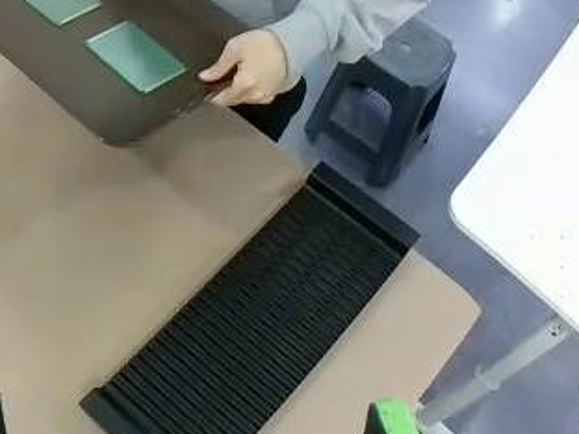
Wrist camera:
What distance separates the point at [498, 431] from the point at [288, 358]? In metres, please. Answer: 1.182 metres
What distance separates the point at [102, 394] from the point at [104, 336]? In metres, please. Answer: 0.091 metres
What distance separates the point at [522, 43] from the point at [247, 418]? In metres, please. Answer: 2.255 metres
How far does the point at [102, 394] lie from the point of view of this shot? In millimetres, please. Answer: 751 millimetres
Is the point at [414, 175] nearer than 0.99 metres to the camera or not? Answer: no
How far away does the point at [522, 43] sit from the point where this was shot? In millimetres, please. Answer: 2560 millimetres
